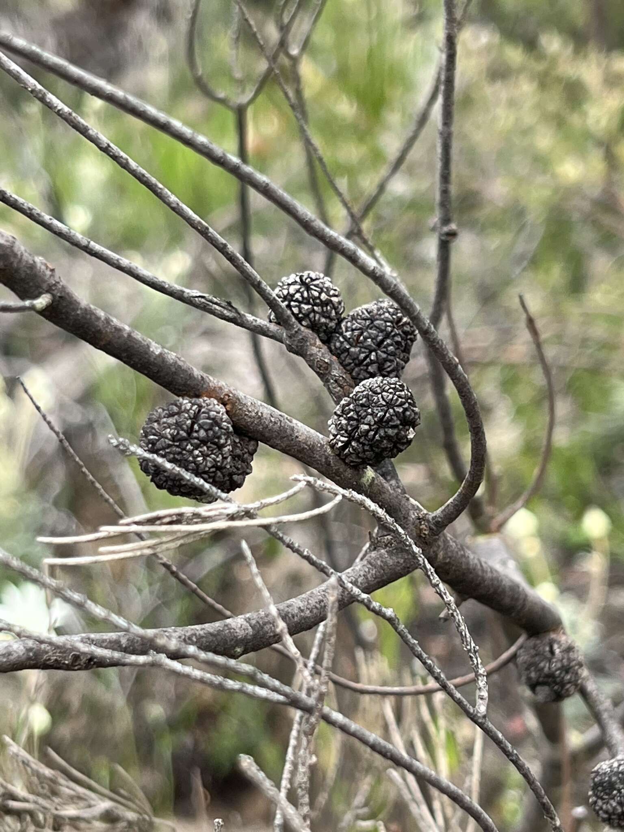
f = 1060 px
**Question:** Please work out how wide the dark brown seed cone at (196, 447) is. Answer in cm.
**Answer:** 2.2 centimetres

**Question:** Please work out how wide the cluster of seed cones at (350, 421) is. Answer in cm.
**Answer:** 3.7 centimetres

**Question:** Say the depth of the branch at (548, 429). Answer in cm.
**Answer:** 30.1 centimetres

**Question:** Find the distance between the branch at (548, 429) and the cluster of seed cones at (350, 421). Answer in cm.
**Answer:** 11.4 centimetres

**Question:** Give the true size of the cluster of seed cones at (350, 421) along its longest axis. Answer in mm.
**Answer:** 58 millimetres

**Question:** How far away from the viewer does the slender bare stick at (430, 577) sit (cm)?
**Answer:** 18.4 centimetres

